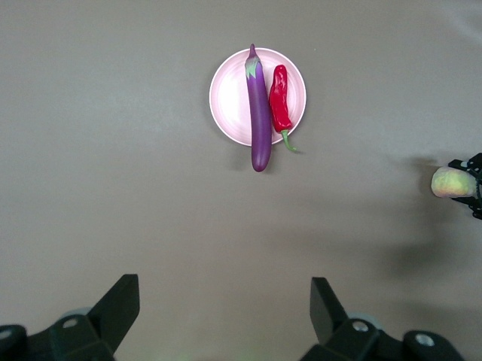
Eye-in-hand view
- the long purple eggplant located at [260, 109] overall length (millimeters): 246
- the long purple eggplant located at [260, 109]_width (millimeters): 39
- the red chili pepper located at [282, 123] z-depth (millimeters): 584
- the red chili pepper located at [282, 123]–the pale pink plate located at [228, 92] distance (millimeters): 134
